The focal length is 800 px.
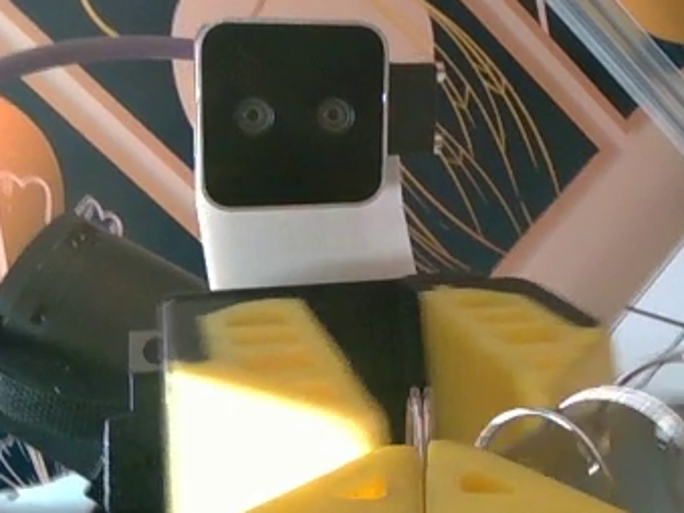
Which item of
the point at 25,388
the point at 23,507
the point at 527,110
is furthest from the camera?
the point at 527,110

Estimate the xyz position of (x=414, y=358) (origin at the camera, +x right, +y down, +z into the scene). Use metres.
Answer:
(0.016, 0.022, 0.174)

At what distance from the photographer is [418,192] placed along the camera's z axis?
0.792 m

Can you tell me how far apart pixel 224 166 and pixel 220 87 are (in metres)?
0.018

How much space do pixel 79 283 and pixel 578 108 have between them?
67.3cm

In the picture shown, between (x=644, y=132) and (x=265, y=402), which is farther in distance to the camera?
(x=644, y=132)

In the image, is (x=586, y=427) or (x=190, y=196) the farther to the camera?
(x=190, y=196)

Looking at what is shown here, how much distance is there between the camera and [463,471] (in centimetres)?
8.3

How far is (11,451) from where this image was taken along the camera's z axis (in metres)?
0.745

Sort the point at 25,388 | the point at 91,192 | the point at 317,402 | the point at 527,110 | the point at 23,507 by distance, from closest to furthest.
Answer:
1. the point at 317,402
2. the point at 25,388
3. the point at 23,507
4. the point at 91,192
5. the point at 527,110

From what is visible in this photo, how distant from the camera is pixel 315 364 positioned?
123 mm

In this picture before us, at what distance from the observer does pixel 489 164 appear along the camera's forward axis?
2.634 feet

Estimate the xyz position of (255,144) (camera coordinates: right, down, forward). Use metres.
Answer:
(-0.020, -0.026, 0.183)

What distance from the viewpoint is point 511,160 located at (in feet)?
2.645

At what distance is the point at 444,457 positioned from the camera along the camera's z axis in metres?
0.086

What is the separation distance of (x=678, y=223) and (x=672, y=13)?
0.234 m

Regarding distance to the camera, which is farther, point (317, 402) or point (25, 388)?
point (25, 388)

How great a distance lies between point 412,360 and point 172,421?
0.224 feet

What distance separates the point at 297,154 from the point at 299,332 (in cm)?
5.9

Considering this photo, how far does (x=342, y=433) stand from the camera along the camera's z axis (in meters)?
0.103

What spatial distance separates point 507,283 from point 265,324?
57 mm

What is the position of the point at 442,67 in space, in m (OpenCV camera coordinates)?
(0.102, -0.190, 0.785)

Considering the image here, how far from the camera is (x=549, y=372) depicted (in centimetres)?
11.6
